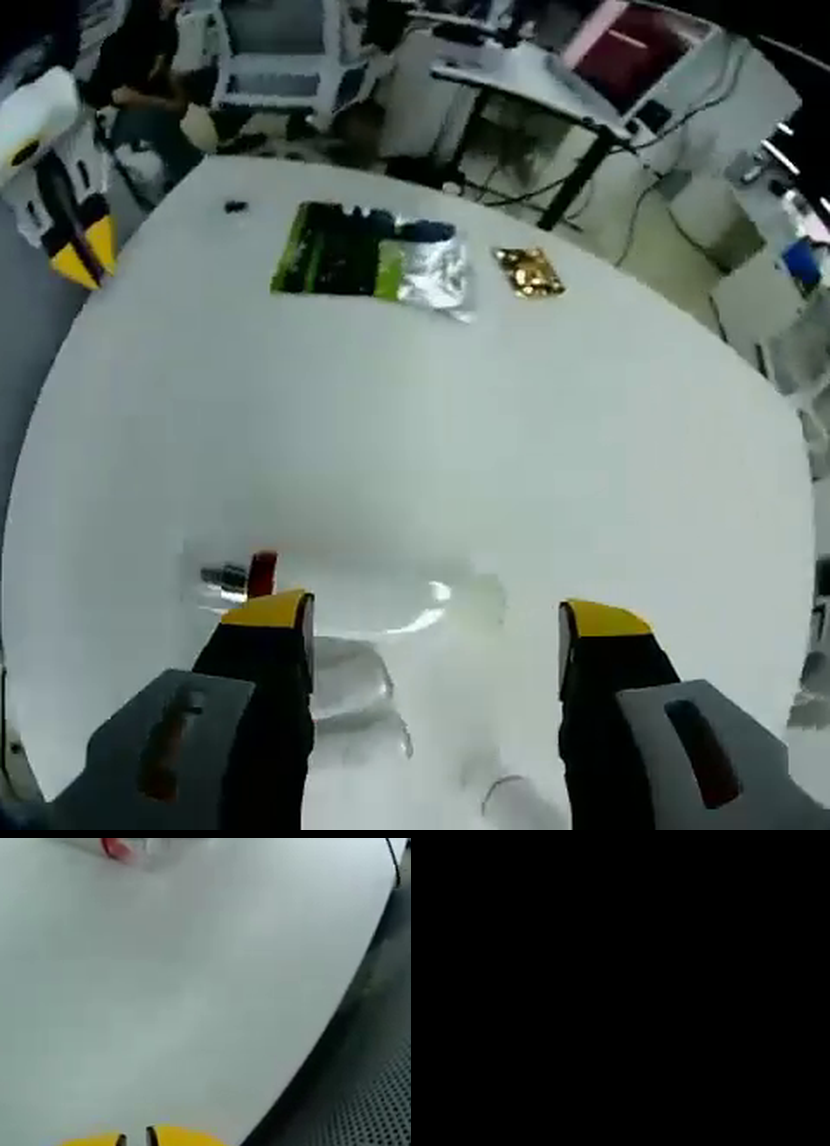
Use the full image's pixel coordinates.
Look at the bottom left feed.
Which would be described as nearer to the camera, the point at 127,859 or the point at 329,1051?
the point at 329,1051

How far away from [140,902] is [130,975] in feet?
0.226

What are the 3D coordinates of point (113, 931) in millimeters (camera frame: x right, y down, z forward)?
(-63, -43, 211)

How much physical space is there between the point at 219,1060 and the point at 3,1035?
129mm

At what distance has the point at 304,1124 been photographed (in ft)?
0.492

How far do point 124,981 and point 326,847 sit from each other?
0.831 feet

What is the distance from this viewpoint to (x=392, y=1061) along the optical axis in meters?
0.165

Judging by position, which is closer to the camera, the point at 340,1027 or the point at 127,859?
the point at 340,1027

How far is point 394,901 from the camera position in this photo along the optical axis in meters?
0.256

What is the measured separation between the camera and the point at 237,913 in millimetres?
226

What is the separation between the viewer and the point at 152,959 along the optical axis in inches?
7.82

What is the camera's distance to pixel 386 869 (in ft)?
0.918

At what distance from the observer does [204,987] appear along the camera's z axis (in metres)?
0.189

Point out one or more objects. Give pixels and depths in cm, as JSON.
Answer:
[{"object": "white table", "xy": [149, 969], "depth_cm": 19.4}]

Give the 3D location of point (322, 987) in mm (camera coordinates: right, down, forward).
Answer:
(75, -2, 193)

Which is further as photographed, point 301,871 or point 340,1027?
point 301,871

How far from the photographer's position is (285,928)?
0.722 feet

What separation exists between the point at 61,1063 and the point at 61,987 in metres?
0.052
